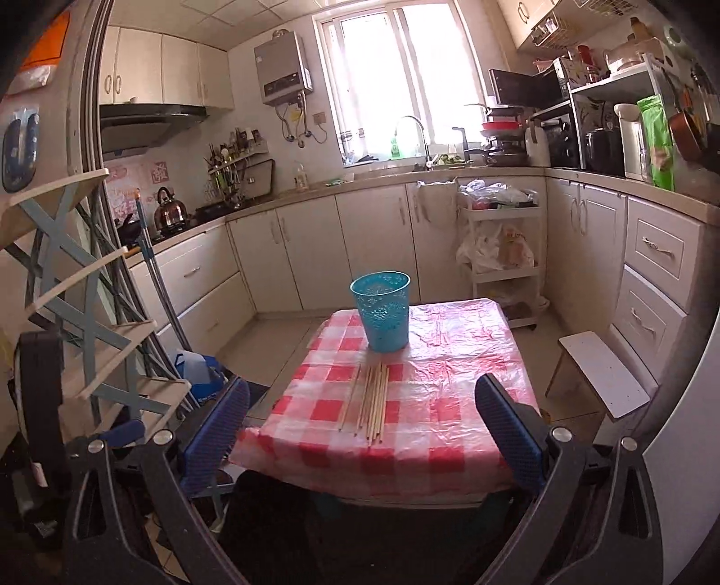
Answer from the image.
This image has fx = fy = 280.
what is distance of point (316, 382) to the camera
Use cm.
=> About 58.6 centimeters from the camera.
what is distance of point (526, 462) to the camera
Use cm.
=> About 6.6 centimeters from the camera.
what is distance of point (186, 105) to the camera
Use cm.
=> About 112.7 centimeters from the camera.
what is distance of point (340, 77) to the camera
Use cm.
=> About 154.9 centimeters from the camera.
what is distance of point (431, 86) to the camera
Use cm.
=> About 147.2 centimeters from the camera.
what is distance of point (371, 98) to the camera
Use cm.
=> About 159.3 centimeters from the camera.
